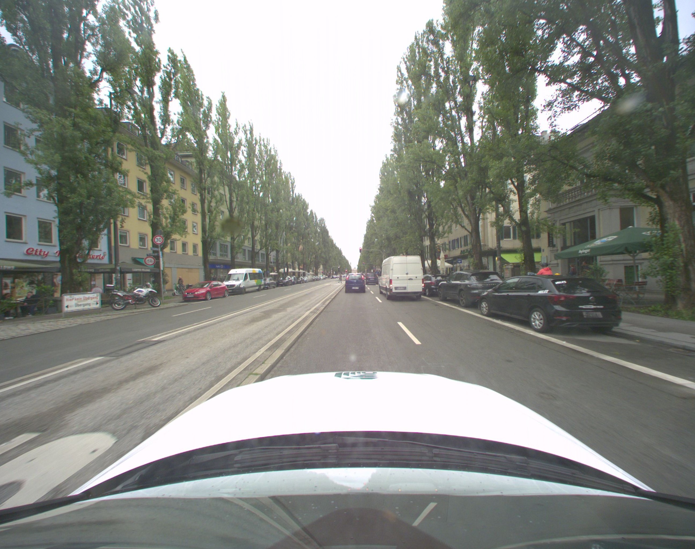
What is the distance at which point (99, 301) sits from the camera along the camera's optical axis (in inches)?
501

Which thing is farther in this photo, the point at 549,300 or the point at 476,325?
the point at 476,325

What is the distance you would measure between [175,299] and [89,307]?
30.9 ft

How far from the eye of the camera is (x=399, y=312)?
10.1 metres

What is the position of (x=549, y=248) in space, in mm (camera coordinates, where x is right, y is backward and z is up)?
(16477, -21746, 1977)

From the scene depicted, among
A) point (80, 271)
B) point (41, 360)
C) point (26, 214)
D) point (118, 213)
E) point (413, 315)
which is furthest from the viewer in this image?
point (26, 214)

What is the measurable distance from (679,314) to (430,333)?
7358 millimetres

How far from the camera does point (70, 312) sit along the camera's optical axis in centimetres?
1155

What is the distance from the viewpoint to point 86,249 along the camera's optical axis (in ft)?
50.1

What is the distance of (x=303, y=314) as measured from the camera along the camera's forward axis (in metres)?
9.37

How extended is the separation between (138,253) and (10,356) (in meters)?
25.8

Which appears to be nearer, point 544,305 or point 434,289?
point 544,305

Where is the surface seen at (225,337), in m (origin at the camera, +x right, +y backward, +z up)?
(-3.00, -6.13, -1.51)

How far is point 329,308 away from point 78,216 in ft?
49.4

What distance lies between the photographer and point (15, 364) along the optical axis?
5.08 metres

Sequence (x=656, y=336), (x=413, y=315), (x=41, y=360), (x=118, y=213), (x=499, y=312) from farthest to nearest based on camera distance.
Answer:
(x=118, y=213)
(x=413, y=315)
(x=499, y=312)
(x=656, y=336)
(x=41, y=360)

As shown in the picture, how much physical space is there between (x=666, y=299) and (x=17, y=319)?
85.5 ft

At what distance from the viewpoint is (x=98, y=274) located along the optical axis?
63.5ft

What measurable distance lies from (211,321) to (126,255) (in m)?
24.7

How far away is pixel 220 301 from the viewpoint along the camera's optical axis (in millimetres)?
17994

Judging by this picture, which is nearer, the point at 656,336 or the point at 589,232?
the point at 656,336

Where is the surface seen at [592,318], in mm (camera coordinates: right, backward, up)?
(5481, -5921, -1027)

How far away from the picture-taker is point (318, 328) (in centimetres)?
740
